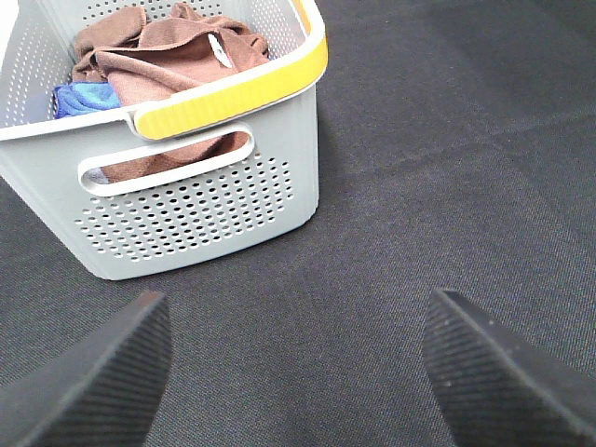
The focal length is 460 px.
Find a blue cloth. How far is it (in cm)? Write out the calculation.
Pixel: (88, 96)
Endpoints: (53, 102), (113, 91)
Apparent size = √((113 - 53)² + (102 - 91)²) = 61 px
Real size ≈ 6.5 cm
Depth = focal length × real size / apparent size = 460 × 6.5 / 61 = 49.0 cm
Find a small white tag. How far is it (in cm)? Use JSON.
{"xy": [221, 48], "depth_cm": 51.4}
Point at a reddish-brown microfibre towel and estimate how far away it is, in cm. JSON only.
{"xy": [169, 47], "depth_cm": 50.3}
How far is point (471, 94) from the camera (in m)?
0.551
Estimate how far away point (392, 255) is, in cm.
41.5
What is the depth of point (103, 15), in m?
0.579
